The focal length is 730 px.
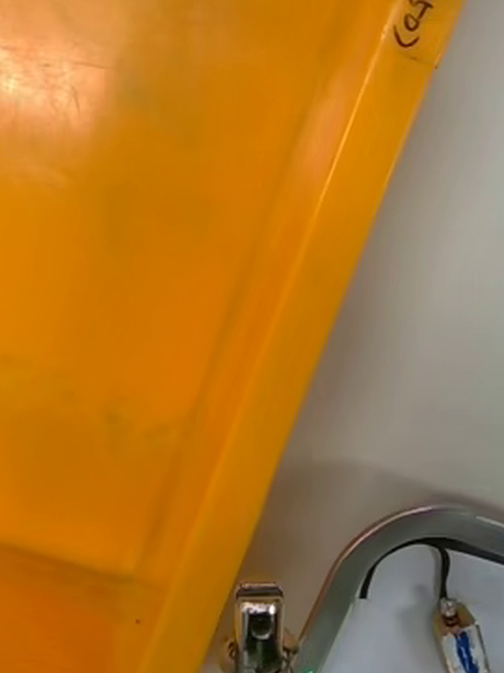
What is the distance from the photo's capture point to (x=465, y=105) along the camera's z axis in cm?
25.0

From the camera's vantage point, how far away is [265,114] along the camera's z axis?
24.3cm

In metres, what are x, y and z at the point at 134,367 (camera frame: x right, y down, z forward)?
(-0.041, 0.011, 0.257)

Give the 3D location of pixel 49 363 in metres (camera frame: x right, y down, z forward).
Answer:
(-0.070, 0.010, 0.255)

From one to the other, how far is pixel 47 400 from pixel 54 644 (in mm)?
82

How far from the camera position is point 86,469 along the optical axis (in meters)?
0.264

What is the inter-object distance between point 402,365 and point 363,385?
0.63 inches

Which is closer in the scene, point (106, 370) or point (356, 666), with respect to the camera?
point (106, 370)

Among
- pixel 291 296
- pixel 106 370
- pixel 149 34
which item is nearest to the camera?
pixel 291 296

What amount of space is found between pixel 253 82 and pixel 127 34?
0.042 m

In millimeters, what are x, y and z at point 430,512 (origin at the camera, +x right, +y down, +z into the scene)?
(61, 60, 244)

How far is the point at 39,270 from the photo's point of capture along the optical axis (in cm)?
24.8

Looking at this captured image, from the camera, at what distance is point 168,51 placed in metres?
0.237

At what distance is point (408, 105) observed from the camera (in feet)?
0.591

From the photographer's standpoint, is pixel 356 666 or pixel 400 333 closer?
pixel 400 333

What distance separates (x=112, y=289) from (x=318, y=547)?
0.125 meters

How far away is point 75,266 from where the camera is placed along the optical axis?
24.9 centimetres

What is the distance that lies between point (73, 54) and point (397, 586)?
22.3cm

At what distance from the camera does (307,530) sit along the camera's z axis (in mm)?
277

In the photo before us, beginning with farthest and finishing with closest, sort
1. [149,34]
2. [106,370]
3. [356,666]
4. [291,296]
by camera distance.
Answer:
[356,666]
[106,370]
[149,34]
[291,296]

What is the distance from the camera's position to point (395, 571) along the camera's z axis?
279 mm

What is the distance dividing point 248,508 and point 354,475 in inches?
3.30

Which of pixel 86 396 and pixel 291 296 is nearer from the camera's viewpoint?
pixel 291 296
